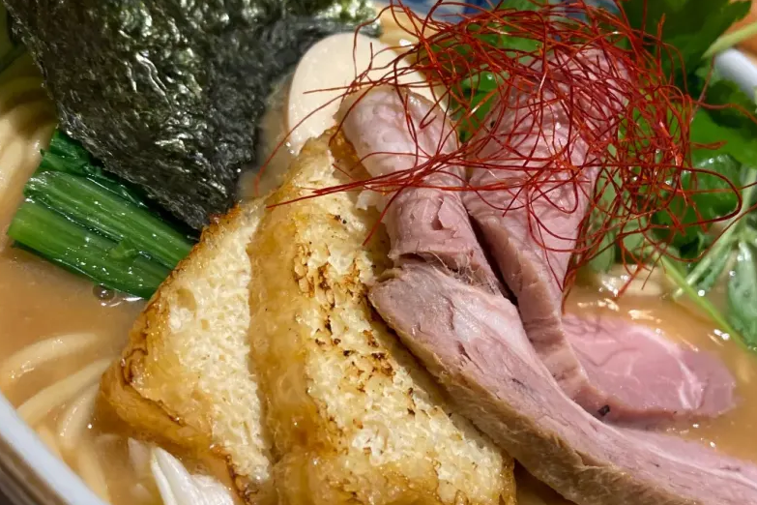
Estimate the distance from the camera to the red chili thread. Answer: 10.1 inches.
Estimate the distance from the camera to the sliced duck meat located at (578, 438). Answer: 8.5 inches.
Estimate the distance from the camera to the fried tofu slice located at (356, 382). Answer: 8.1 inches.
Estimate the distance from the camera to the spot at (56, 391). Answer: 8.3 inches.
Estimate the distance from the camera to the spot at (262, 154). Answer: 10.1 inches.
